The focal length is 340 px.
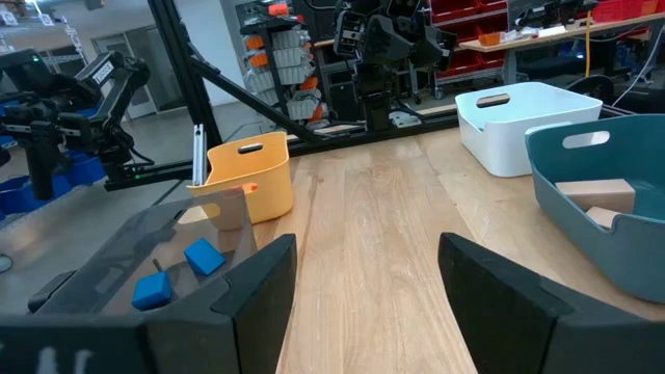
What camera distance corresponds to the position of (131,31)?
359.1cm

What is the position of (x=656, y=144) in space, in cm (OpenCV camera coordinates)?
(33.9, -4.5, 34.9)

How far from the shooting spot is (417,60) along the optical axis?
47.7 cm

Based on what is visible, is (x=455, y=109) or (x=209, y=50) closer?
(x=455, y=109)

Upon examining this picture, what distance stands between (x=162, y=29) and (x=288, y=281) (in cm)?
65.2

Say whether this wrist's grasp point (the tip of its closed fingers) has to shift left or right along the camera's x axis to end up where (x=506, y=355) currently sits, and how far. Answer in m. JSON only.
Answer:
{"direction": "right", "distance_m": 0.026}

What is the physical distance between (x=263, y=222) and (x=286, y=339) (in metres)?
0.21

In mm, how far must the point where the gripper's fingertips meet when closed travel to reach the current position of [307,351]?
192

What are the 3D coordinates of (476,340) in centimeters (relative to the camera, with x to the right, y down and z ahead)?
(3.5, 3.8, 8.2)

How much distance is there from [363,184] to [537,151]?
23.5cm

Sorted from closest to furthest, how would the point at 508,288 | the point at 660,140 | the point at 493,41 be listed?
the point at 508,288, the point at 660,140, the point at 493,41

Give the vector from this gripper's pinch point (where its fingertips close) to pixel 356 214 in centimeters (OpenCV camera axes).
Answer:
(2.0, 1.6, 32.9)

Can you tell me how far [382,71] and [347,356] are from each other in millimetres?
520

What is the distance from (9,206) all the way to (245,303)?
3.56 m

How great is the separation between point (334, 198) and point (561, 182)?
0.28m

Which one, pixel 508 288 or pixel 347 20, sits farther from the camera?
pixel 347 20

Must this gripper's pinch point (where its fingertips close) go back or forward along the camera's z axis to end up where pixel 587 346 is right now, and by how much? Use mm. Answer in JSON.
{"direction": "back", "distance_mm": 59}

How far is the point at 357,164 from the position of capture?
594 mm

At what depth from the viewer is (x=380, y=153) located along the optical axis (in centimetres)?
61.9

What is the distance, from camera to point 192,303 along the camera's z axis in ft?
0.20

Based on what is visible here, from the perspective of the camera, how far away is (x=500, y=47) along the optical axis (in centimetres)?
216.7

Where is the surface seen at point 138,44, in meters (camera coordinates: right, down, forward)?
(-2.118, -1.565, 3.624)

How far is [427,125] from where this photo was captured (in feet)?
2.17

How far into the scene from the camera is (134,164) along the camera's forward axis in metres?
0.79

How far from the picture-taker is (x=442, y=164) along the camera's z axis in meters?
0.53

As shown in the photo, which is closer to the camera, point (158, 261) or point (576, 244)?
point (576, 244)

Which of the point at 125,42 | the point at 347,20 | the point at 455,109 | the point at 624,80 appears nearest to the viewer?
the point at 347,20
